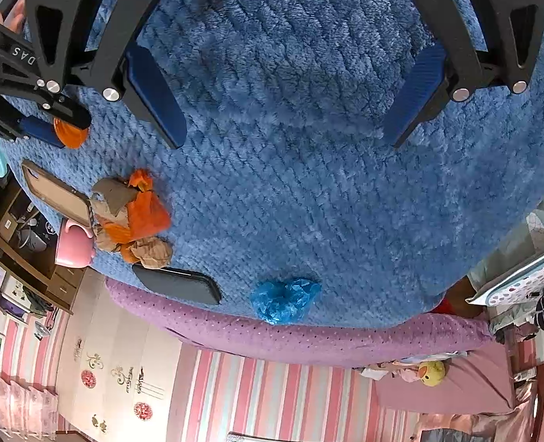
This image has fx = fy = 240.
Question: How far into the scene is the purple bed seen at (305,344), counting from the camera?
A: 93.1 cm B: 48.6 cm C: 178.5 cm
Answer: A

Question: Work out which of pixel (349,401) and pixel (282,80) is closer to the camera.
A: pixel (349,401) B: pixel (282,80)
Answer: B

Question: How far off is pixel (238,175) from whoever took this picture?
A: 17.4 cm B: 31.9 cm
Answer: A

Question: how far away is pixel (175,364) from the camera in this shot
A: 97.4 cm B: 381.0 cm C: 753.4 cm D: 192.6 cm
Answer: D

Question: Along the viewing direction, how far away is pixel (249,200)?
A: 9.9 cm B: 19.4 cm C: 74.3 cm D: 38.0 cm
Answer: B

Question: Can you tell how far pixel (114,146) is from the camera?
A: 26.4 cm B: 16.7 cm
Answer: B

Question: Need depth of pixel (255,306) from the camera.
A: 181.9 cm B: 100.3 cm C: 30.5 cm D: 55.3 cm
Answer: C

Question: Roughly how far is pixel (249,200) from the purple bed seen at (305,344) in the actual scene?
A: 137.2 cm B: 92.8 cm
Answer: B

